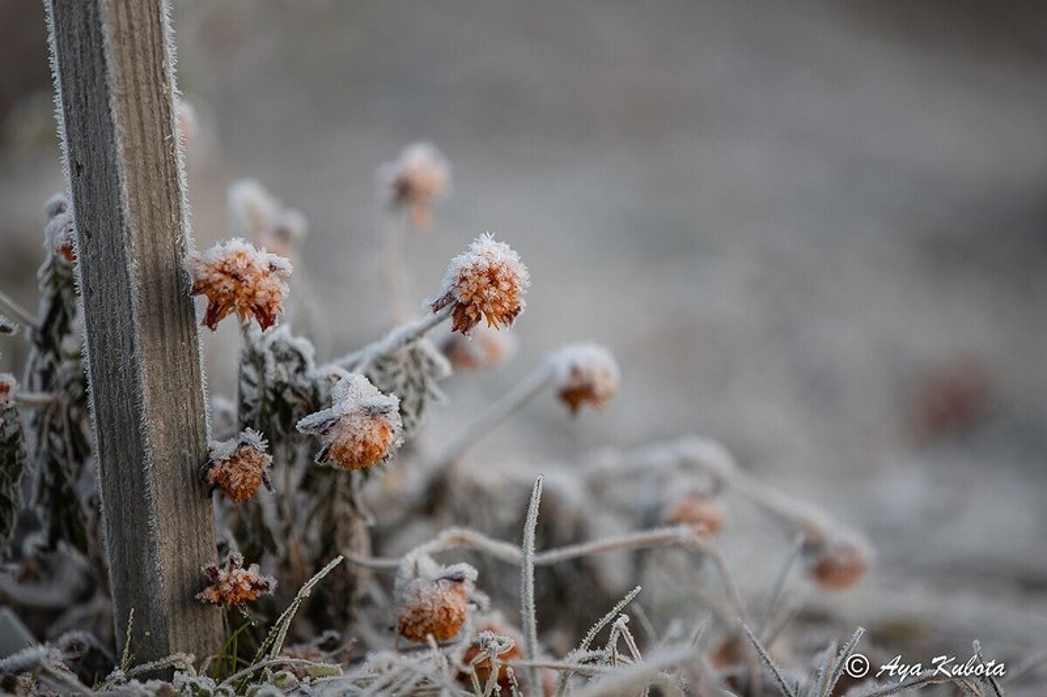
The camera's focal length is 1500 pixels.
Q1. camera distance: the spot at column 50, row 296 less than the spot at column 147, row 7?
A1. no

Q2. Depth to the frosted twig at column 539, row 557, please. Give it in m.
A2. about 0.444 m

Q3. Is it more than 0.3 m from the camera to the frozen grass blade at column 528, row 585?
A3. yes

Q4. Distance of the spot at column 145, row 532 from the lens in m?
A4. about 0.399 m

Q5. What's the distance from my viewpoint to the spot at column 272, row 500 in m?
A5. about 0.450 m

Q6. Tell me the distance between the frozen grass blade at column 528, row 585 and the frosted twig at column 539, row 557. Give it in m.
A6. about 0.040 m

